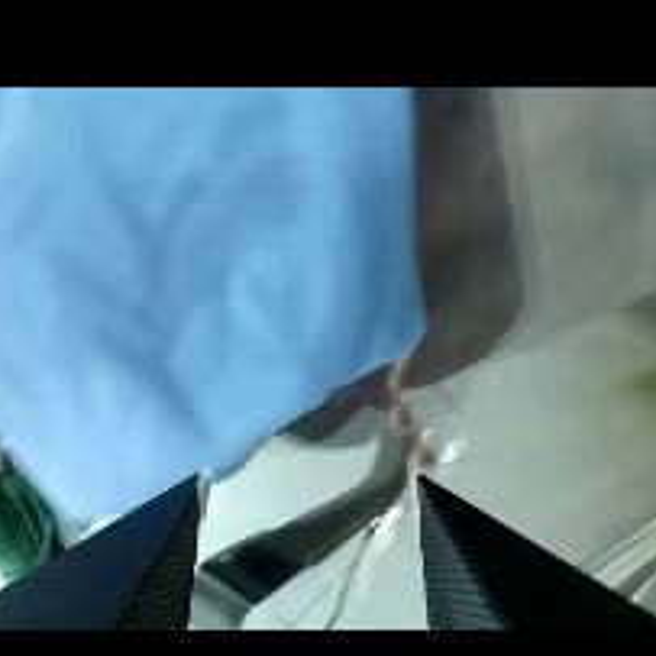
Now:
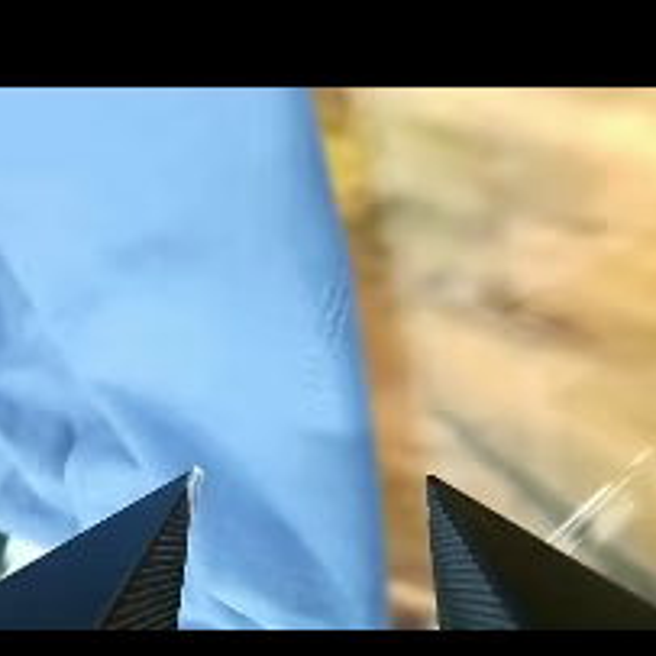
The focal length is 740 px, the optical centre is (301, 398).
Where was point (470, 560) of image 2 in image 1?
on the gripper
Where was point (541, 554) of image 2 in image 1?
on the gripper
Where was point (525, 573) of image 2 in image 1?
on the gripper
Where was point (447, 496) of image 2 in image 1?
on the gripper
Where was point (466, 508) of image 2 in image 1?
on the gripper
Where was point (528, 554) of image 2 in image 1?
on the gripper
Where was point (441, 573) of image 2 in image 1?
on the gripper
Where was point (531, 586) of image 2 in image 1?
on the gripper
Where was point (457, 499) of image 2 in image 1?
on the gripper
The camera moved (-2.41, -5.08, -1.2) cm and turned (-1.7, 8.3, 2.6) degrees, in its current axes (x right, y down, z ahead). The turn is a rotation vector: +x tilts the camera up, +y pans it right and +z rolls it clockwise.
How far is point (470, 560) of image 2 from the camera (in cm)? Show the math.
In image 1: it moves with the camera, so can't triangulate
Estimated depth: about 16.0 cm
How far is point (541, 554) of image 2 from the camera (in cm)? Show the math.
In image 1: it moves with the camera, so can't triangulate
Estimated depth: about 14.9 cm
